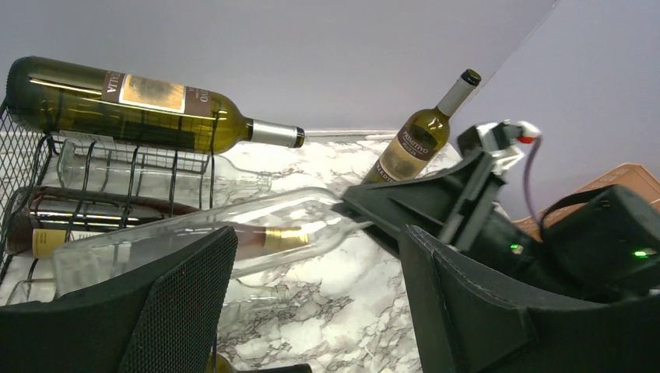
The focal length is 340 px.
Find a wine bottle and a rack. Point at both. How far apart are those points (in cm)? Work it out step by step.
Wine bottle: pixel (71, 100), depth ≈ 31.8 cm
Rack: pixel (30, 149), depth ≈ 43.2 cm
Difference in the image plane ≈ 14.7 cm
Depth difference = 43.2 − 31.8 = 11.4 cm
Distance = √(difference in the image plane² + depth difference²) = √(14.7² + 11.4²) = 18.6 cm
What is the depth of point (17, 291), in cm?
30.5
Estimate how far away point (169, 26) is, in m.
0.427
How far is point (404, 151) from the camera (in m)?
0.558
